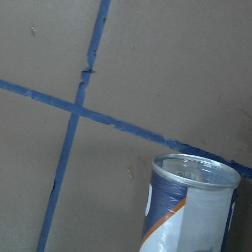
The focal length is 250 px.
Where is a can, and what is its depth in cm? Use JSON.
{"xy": [191, 215], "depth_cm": 18.6}
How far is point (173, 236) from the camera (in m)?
0.190
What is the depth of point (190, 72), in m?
0.244
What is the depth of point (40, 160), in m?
0.290
